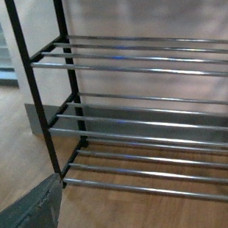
What is the distance between the camera and pixel 110,160? -> ~87.5 cm
Please identify which of pixel 56,207 and pixel 68,76 is nearest the camera. -> Pixel 56,207
How far is pixel 26,221 from where the picture was taken? -> ~8.0 cm
what is distance of pixel 200,184 to the camera -> ~75.8 cm
Pixel 200,184 and pixel 68,76: distance? -> ~48.7 cm
